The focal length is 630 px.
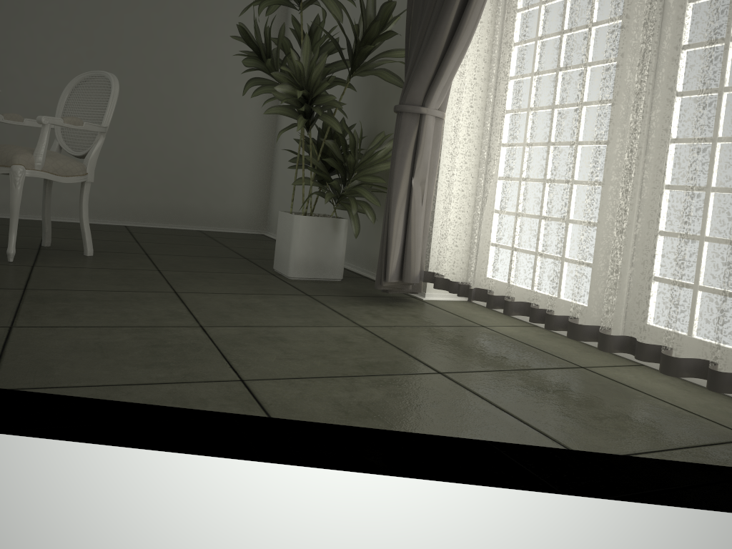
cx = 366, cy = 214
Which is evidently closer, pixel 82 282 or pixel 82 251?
pixel 82 282

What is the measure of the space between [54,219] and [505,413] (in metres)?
4.65

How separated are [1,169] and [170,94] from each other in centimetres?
256

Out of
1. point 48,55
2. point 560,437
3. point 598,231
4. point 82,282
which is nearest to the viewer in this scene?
point 560,437

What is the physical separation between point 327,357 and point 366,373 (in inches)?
7.2

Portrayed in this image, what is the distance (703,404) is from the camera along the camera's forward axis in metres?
1.89

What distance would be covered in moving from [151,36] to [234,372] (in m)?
4.41

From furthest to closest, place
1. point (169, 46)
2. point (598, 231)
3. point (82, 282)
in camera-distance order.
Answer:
1. point (169, 46)
2. point (82, 282)
3. point (598, 231)

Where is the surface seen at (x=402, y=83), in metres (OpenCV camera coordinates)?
(0.19, -0.67, 3.23)

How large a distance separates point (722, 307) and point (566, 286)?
2.10 feet

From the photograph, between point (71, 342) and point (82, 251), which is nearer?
point (71, 342)

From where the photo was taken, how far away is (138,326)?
212 cm

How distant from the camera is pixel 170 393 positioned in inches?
60.2

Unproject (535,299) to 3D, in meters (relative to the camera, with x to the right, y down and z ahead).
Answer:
(0.64, 0.32, 2.39)

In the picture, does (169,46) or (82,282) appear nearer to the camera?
(82,282)

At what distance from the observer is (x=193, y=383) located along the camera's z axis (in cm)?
161

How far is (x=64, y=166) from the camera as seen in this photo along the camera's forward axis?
3.30 m

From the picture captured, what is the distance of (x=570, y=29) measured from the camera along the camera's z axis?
2.32 m

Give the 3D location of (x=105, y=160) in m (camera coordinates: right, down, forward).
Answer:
(-2.20, -0.46, 5.34)

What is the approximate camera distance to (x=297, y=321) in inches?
96.4

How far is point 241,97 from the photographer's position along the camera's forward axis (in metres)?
5.78

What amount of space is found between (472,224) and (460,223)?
89mm

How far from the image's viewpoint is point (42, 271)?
9.57 ft
